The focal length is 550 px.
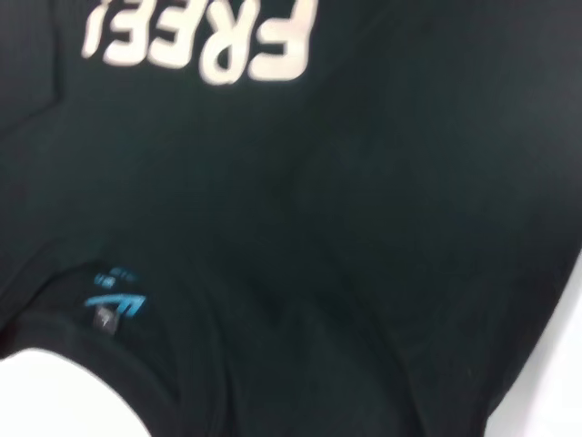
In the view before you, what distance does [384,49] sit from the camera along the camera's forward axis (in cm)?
25.8

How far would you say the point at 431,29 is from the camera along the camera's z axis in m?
0.249

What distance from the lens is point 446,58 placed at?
0.802 feet
